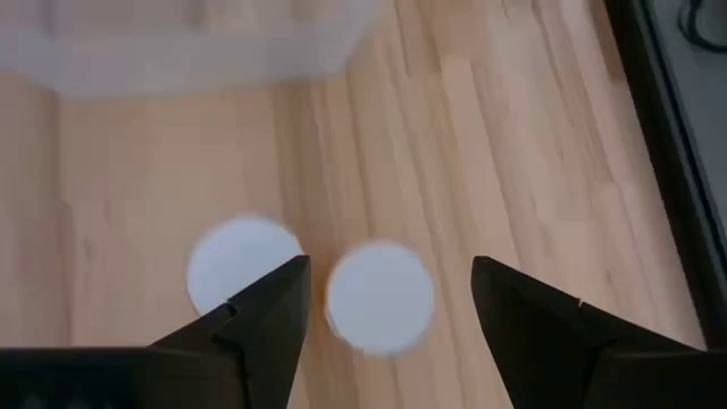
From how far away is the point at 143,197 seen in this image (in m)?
0.200

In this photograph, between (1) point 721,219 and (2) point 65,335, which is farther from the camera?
(1) point 721,219

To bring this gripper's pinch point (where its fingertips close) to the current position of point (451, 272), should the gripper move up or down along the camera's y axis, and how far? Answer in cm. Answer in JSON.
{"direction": "down", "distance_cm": 2.3}

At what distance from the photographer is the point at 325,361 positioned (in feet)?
0.678

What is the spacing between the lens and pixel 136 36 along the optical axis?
21.5cm

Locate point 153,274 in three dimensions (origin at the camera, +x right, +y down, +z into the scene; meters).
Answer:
(-0.111, 0.036, 0.195)

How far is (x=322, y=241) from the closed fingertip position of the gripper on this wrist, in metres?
0.114

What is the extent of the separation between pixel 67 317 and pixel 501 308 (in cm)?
20.7

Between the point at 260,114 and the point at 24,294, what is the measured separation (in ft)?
0.496

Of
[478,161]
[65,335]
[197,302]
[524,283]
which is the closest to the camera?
[524,283]

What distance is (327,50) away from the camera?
0.781ft

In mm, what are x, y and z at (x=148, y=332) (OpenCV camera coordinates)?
(-111, 65, 189)

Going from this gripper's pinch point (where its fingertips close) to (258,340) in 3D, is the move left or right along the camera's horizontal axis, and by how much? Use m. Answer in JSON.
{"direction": "left", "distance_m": 0.029}

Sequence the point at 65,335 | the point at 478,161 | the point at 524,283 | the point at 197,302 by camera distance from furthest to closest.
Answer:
1. the point at 478,161
2. the point at 65,335
3. the point at 197,302
4. the point at 524,283

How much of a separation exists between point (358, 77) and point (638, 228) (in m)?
0.231

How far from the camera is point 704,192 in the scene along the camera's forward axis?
10.43 inches

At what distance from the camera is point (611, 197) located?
26.7 cm

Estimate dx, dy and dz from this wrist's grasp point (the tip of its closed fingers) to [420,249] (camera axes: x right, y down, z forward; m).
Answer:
(0.026, 0.008, 0.120)

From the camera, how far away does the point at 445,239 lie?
23.4 centimetres

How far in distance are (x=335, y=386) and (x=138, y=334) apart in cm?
10.8

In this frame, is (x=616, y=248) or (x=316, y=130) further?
(x=616, y=248)

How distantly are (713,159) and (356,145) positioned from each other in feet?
0.941

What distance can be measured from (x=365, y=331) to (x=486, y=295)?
64 millimetres

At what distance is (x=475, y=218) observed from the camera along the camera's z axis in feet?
0.790

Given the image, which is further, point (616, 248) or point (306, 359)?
point (616, 248)

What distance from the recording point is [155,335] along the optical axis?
0.190 meters

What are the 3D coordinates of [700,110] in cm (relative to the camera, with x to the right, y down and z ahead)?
(27.1, -7.7, 29.2)
